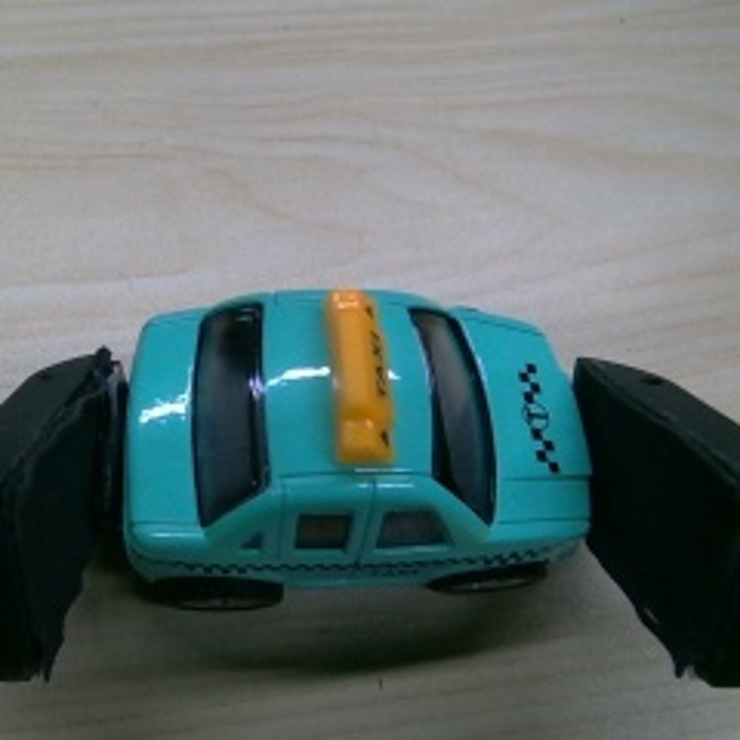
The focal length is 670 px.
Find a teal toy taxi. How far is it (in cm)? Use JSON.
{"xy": [359, 451], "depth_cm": 6.9}
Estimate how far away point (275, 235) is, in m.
0.129
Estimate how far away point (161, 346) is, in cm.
8.5
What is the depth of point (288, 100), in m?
0.144
